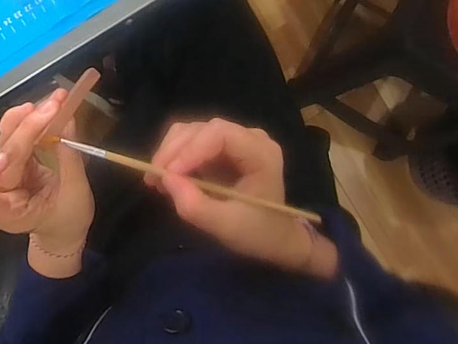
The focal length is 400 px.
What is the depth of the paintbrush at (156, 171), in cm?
22.9
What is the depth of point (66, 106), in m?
0.24
